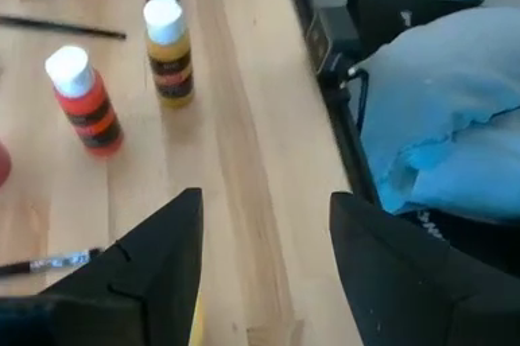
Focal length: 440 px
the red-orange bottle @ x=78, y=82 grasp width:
3.1 cm
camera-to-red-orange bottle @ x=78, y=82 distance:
27.6 cm
